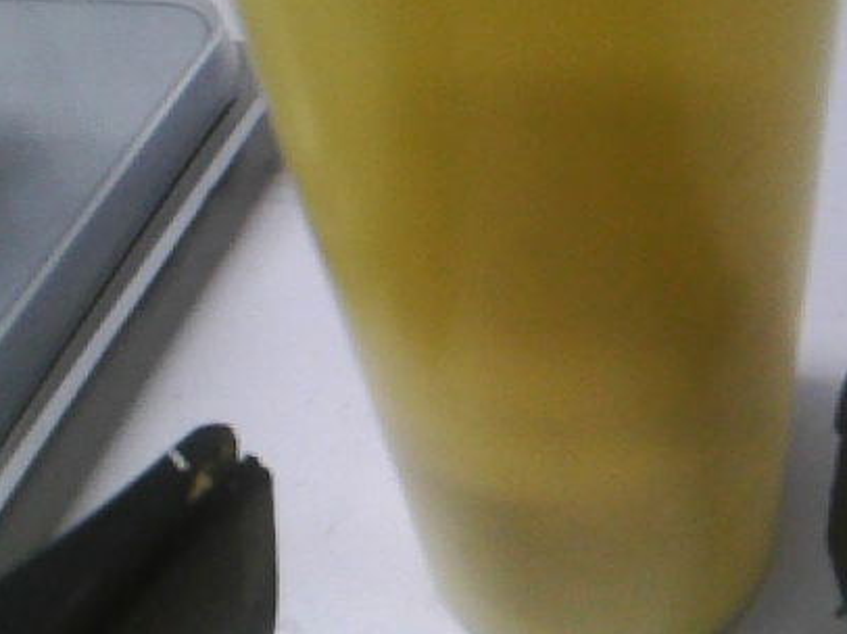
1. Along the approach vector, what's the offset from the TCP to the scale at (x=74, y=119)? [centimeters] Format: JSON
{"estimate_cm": 12.1}
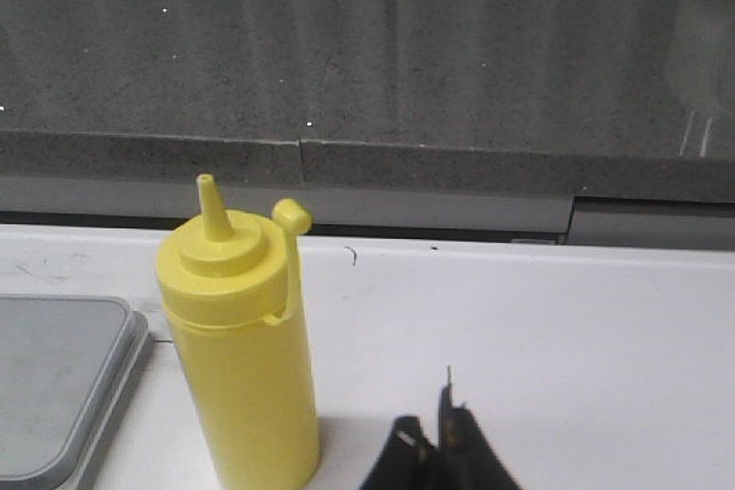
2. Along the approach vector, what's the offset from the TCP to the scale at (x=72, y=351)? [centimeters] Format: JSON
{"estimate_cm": 27.3}
